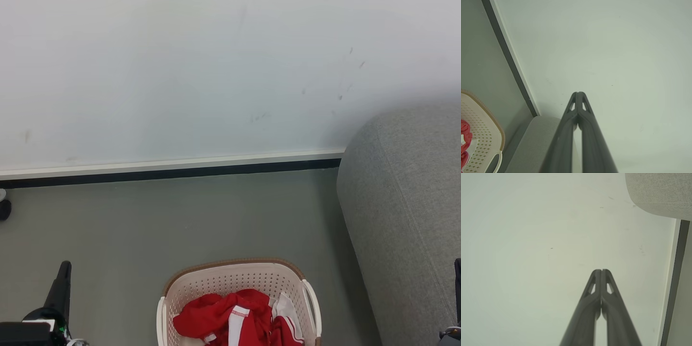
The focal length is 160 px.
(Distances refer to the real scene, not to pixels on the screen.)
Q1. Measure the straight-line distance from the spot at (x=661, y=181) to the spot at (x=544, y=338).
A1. 35 inches.

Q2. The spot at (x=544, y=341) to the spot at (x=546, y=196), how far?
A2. 28 inches.

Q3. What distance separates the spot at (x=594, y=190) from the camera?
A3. 23 inches.

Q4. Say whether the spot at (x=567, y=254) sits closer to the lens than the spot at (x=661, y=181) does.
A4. No.

